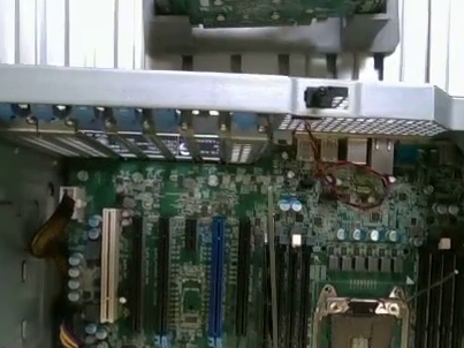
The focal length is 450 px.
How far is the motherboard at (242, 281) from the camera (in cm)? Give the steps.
Actual span: about 27.7 cm
Edges: (66, 294), (417, 270)
Span in pixels = sqrt((417 - 66)^2 + (294 - 270)^2) = 352 px
Distance from the camera = focal length * actual span / span in pixels = 450 * 27.7 / 352 = 35.4 cm
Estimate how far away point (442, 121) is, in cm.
21.5
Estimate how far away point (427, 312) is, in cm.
36.4
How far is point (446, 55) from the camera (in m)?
0.38
